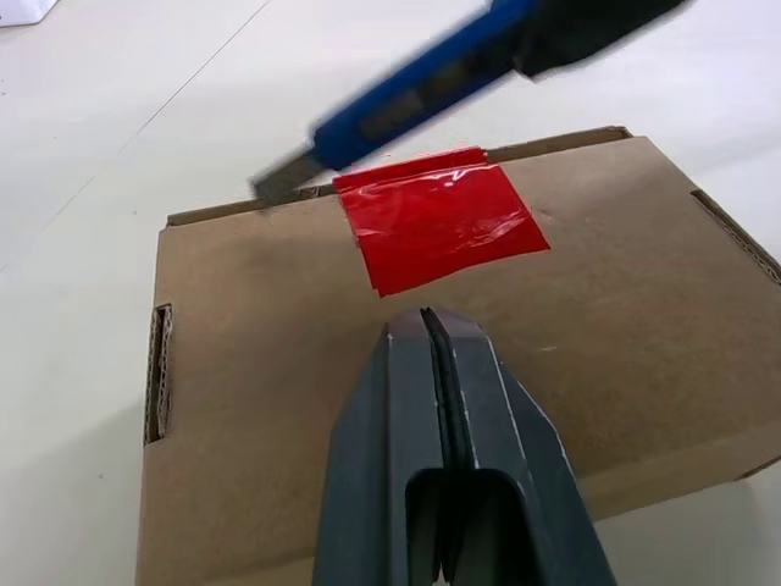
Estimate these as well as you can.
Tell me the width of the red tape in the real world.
I'd put it at 49 mm.
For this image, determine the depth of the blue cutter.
About 127 mm from the camera.
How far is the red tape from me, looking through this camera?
I'd estimate 137 mm.
